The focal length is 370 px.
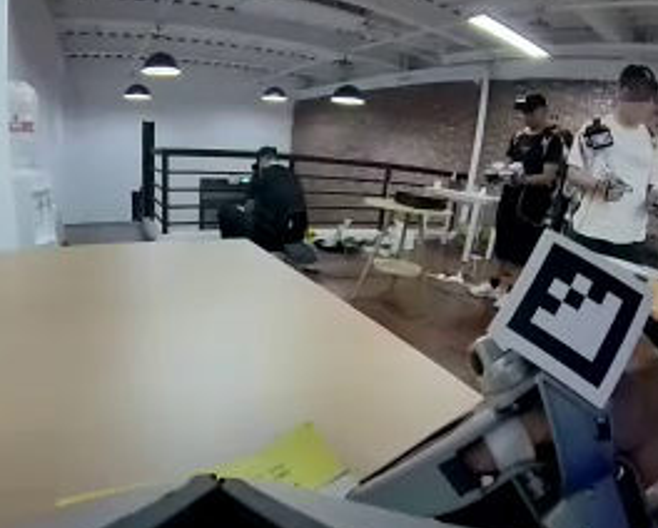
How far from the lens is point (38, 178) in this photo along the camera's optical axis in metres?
1.61

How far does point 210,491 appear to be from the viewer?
0.09 metres

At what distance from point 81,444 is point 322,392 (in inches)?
9.02

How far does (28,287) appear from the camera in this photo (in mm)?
462

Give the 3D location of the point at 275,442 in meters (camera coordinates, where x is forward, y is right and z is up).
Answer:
(0.283, -0.038, -0.144)

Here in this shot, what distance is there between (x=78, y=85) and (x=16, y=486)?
583.2 centimetres

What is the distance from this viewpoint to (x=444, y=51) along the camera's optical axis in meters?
5.23

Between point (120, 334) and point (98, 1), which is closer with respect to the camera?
point (120, 334)

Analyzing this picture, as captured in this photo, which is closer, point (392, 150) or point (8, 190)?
point (8, 190)

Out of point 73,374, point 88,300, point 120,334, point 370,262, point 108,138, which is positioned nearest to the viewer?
point 73,374

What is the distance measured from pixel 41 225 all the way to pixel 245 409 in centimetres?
201.7

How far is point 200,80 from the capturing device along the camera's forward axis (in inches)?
194.18

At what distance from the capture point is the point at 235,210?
3.05 m

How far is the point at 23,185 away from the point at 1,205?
0.44 m

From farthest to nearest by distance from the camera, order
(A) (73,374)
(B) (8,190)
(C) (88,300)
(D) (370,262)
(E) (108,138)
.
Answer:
(E) (108,138), (D) (370,262), (B) (8,190), (C) (88,300), (A) (73,374)

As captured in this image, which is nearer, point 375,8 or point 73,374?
point 73,374

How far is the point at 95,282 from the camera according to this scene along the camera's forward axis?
0.53 meters

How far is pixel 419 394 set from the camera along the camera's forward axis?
394mm

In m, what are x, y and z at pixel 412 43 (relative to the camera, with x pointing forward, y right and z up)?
(5.066, 1.284, 3.037)

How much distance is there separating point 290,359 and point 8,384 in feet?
0.98

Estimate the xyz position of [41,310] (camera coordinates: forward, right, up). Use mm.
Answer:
(404, -383, -60)

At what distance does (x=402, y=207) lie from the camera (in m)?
2.65

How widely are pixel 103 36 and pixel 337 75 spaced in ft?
11.59
